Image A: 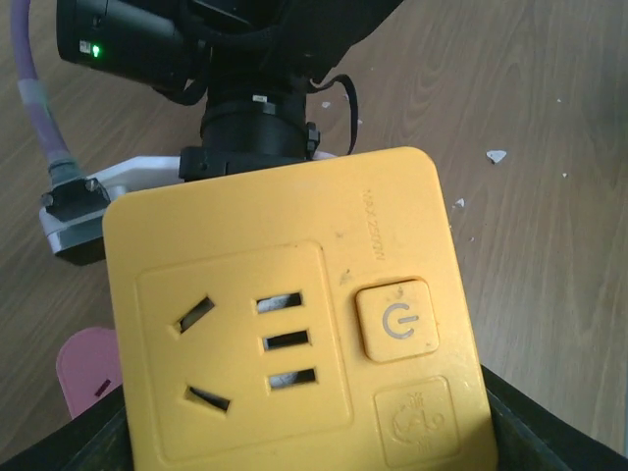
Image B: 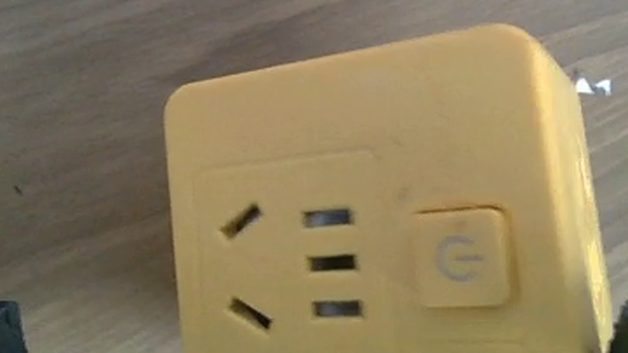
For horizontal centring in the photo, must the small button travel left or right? left
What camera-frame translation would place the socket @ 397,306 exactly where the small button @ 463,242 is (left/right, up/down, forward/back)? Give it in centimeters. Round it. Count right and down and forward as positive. 1, -1, 0
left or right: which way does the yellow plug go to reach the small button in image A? right
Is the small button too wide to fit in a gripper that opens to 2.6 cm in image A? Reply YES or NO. NO
